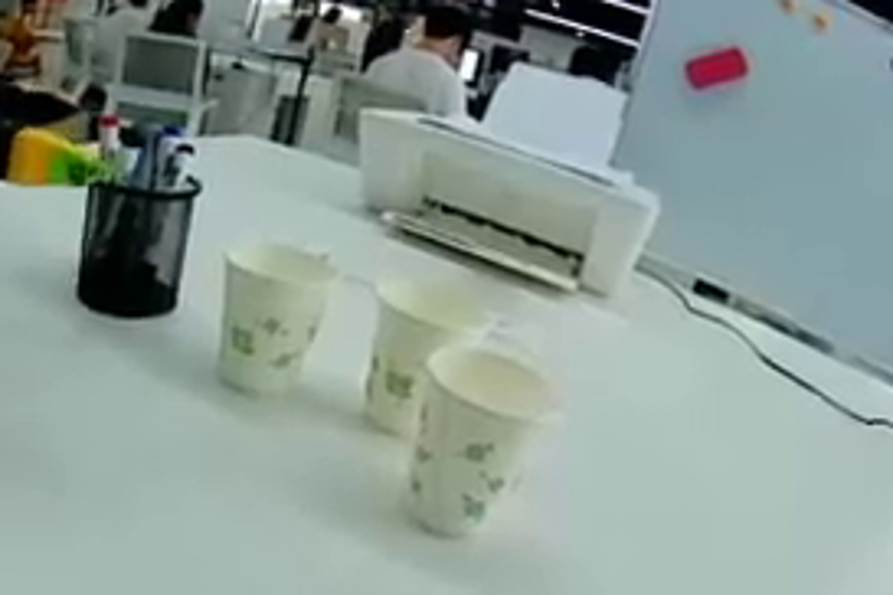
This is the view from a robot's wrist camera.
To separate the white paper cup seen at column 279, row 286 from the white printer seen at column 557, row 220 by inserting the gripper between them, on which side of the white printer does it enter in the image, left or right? left
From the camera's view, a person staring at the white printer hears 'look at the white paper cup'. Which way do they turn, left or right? left
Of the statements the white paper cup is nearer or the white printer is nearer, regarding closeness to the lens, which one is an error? the white printer is nearer
